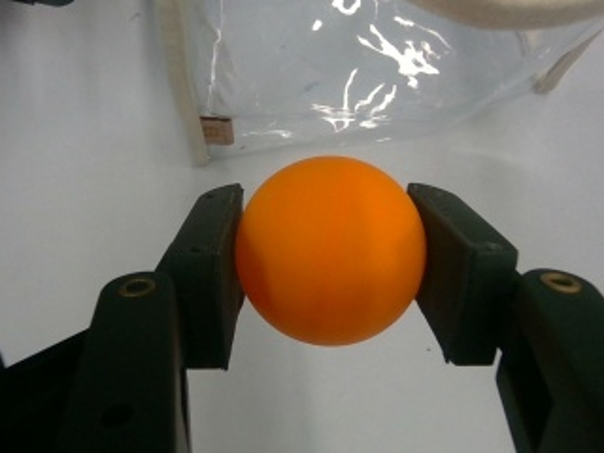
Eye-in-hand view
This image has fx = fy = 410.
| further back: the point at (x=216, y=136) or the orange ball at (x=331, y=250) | the point at (x=216, y=136) |
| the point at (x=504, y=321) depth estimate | 7.8 cm |
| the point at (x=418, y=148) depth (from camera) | 28.0 cm |
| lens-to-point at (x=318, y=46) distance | 29.0 cm |
